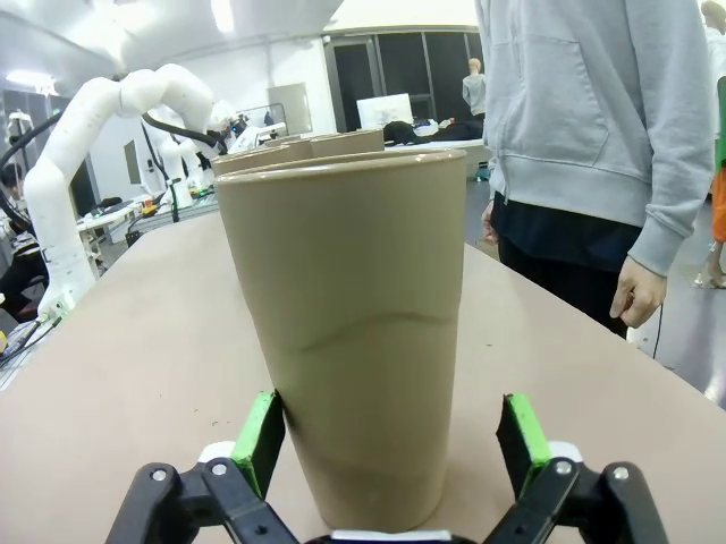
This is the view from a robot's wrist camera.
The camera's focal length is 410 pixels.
Operator: Seen from the camera, which is farther off, the point at 226,186 or the point at 452,102?
Robot: Of the point at 226,186 and the point at 452,102, the more distant from the viewpoint is the point at 452,102.
Operator: I want to know how far the point at 524,340 is from the camera.
Robot: The distance between the lens and the point at 524,340 is 0.301 meters.
Operator: The point at 174,265 — depth?
Robot: Along the camera's viewing axis, the point at 174,265 is 0.653 meters out.
Operator: What's the length of the vector from the point at 632,498 to the point at 452,102?
Robot: As the crow flies, the point at 632,498 to the point at 452,102 is 6.384 meters.
Operator: Say whether the point at 354,94 is located less than 10 meters from the camera that shot this. Yes or no?
Robot: Yes
Operator: How far away from the viewer does the point at 271,60 sit?
Robot: Along the camera's viewing axis, the point at 271,60 is 5.035 meters out.
Operator: Measure the straight-line distance from the point at 354,94 to the point at 174,265.
Robot: Measured in 3D, the distance from the point at 354,94 to the point at 174,265 is 5.475 meters.
Operator: Depth estimate for the point at 632,498, please.
Robot: The z-distance from the camera to the point at 632,498 is 0.069 meters.
